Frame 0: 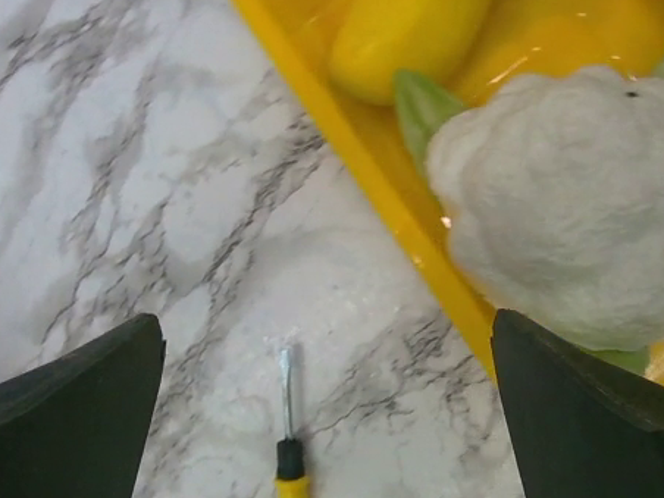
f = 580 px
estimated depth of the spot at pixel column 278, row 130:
31.5cm
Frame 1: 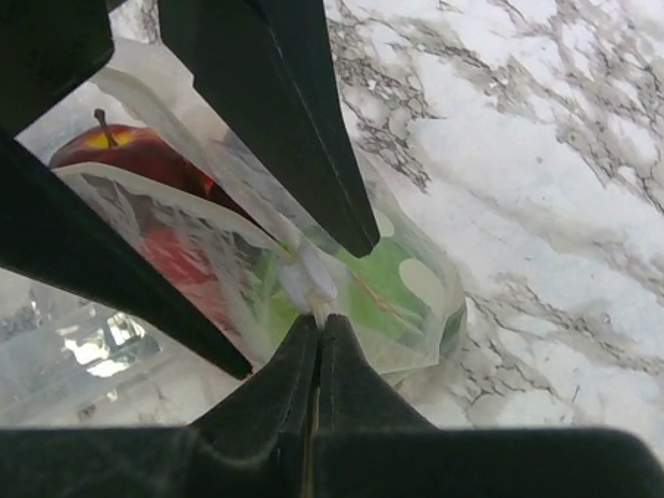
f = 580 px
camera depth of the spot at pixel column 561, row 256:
37.2cm
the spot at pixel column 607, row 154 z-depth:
38.9cm
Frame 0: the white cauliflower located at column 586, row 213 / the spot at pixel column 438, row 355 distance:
12.1cm
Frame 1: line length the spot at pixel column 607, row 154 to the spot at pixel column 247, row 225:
32.2cm
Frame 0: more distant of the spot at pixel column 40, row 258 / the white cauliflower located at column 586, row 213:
the spot at pixel column 40, row 258
